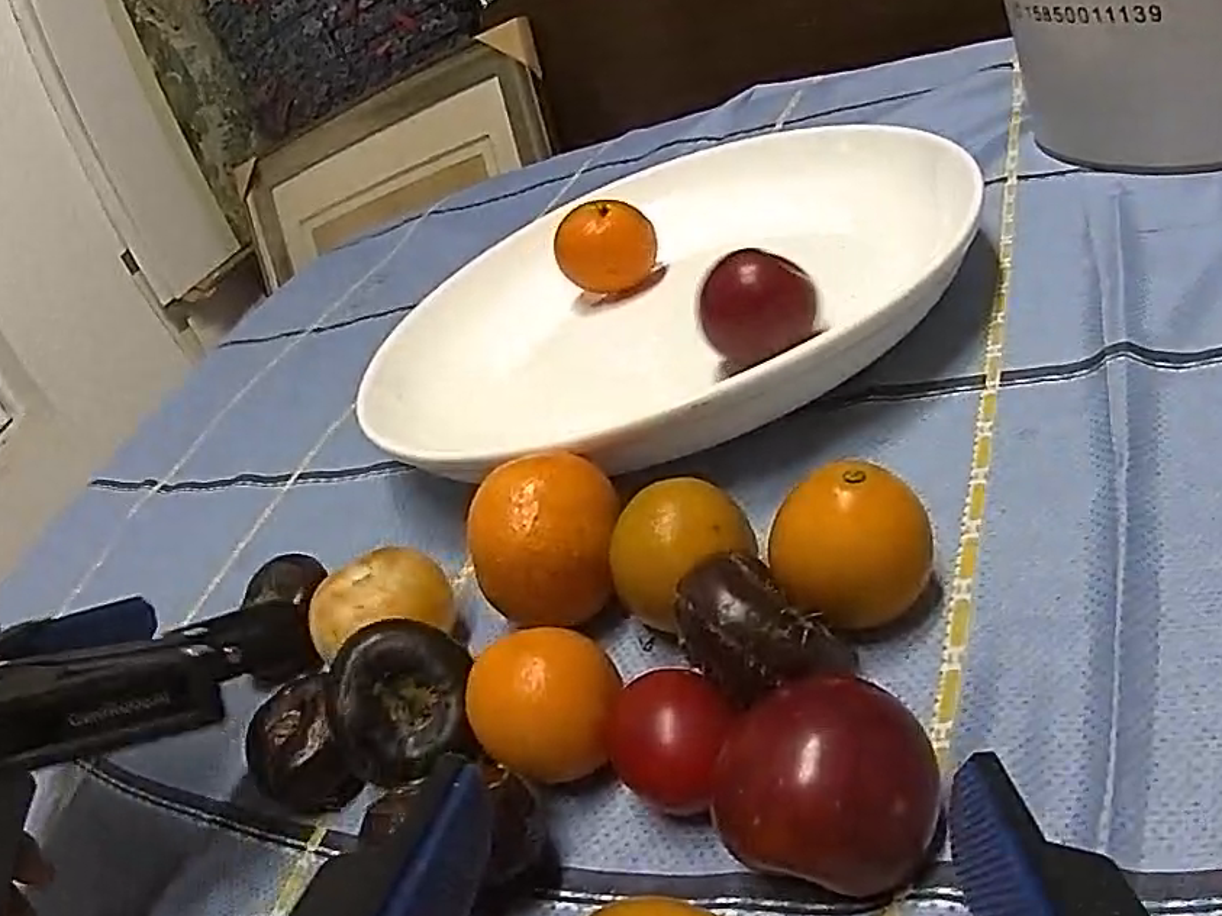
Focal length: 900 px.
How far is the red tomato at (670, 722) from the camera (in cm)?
18.0
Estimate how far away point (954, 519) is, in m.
0.223
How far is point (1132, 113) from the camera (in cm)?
32.2
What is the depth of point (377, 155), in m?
1.265
